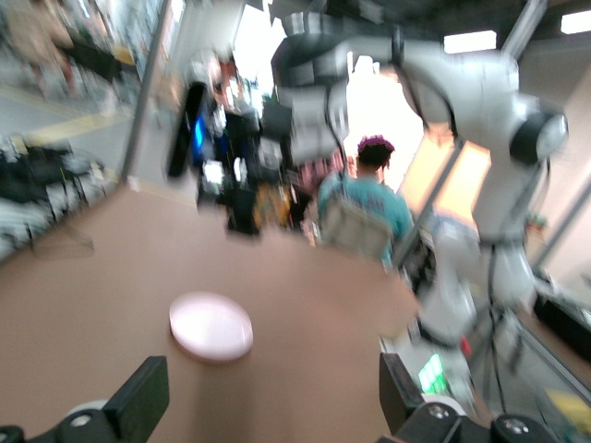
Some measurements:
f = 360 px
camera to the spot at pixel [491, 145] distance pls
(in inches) 21.6 in
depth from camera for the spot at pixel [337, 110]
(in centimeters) 54.4 cm
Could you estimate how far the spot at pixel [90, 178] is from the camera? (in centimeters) 122.9 cm
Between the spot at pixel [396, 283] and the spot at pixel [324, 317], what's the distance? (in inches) 20.8 in
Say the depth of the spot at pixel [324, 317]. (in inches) 39.2 in
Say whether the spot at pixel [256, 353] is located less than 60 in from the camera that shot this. Yes
